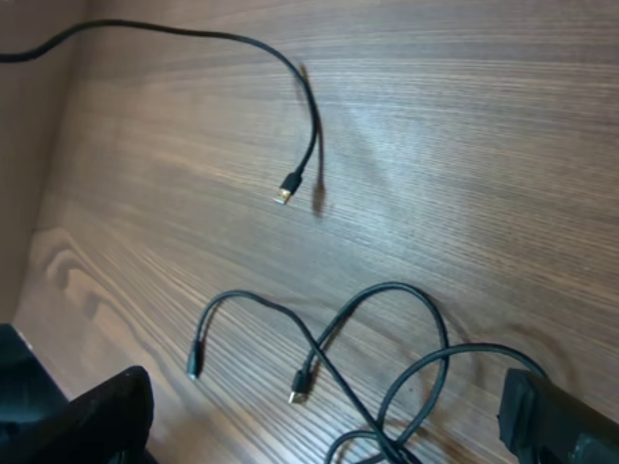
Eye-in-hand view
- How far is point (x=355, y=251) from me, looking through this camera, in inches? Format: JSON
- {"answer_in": 15.1}
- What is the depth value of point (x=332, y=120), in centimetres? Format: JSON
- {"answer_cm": 42.0}
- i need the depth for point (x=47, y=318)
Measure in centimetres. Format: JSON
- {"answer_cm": 80.5}
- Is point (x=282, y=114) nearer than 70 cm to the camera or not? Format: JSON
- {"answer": true}
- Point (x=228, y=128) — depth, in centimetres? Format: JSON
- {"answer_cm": 52.4}
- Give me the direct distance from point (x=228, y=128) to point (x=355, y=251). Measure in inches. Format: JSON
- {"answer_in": 9.5}
